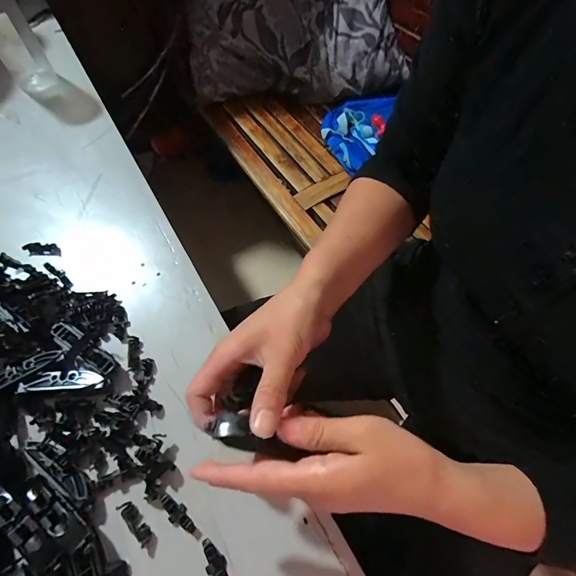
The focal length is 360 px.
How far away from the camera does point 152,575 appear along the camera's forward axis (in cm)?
26.1

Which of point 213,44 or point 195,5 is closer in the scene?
point 195,5

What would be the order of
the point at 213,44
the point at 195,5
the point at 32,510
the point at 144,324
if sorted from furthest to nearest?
the point at 213,44, the point at 195,5, the point at 144,324, the point at 32,510

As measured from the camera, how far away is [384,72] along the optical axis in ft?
2.909

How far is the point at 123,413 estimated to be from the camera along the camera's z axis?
315 mm

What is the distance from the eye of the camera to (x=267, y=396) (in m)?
0.223

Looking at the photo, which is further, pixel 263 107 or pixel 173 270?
pixel 263 107

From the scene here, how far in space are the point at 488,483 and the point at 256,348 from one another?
16.2cm

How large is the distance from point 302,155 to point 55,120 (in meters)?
0.485

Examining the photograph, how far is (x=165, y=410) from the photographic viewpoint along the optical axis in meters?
0.316

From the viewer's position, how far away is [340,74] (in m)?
0.896

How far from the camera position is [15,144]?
50.4 cm

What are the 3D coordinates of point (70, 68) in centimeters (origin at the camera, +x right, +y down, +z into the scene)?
(-43.7, -44.2, 72.4)

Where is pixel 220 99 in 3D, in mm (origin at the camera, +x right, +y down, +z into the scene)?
(-168, -472, 900)

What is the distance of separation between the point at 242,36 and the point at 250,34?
2.0 centimetres

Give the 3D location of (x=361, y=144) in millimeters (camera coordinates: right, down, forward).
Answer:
(170, -329, 829)

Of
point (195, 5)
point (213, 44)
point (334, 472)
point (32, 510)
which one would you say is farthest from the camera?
point (213, 44)

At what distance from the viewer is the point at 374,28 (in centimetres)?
86.0

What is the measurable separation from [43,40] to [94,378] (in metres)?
0.700

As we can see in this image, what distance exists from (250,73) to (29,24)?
0.457m

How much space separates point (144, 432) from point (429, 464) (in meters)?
0.231

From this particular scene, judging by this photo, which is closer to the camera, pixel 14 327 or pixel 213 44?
pixel 14 327

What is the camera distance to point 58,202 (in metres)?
0.460
